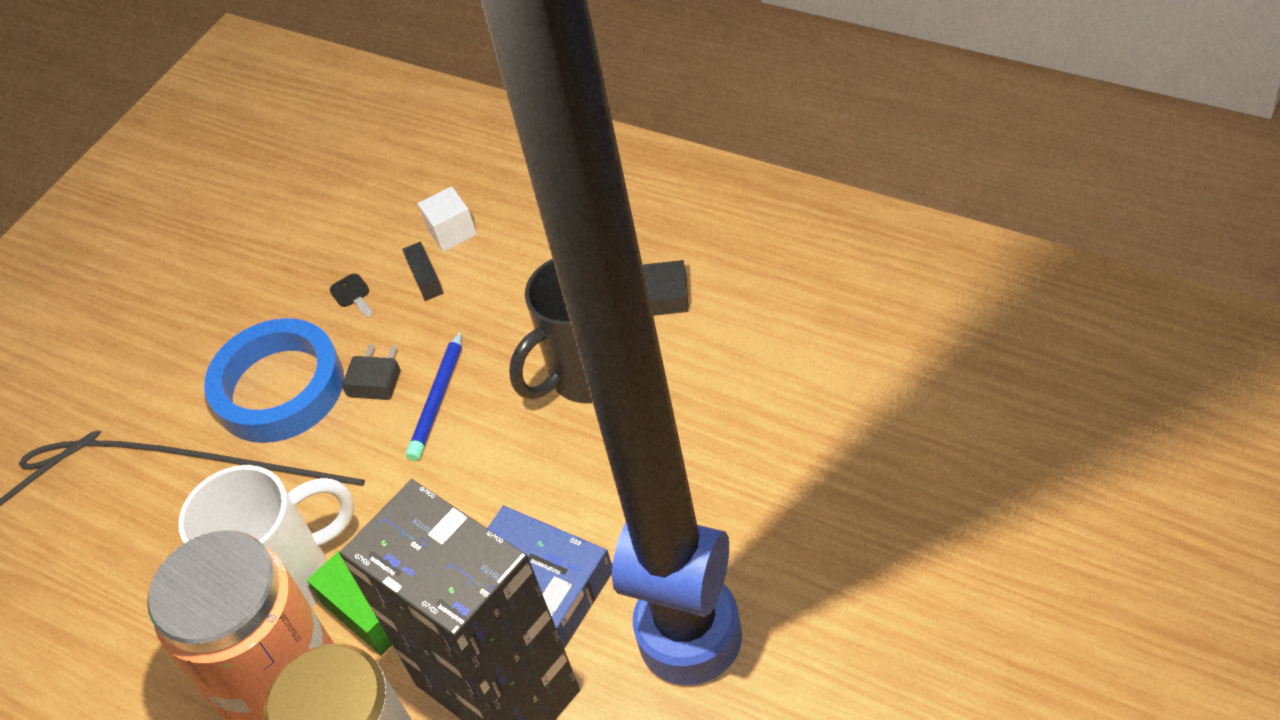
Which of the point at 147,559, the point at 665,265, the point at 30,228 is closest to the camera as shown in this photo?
the point at 147,559

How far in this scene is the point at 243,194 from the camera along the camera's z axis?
4.363 ft

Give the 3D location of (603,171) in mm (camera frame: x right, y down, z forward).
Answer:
(-16, -80, 641)

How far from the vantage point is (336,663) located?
0.896m

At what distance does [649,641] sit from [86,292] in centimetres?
62.4

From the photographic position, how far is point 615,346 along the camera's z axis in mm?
724

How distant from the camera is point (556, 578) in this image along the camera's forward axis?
1.004 metres

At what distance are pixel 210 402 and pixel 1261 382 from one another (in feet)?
2.531

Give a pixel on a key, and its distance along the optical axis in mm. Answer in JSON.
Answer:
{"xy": [351, 293], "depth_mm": 1231}

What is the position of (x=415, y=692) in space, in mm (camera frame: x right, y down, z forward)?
(-149, 221, 1000)

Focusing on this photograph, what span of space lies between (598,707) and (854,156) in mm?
1362

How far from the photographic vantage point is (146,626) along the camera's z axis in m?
1.063

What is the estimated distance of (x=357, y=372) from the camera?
1.157 meters

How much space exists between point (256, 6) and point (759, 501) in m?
1.884

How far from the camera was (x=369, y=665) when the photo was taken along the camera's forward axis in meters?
0.892

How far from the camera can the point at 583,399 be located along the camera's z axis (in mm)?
1126

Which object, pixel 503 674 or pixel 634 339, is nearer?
pixel 634 339
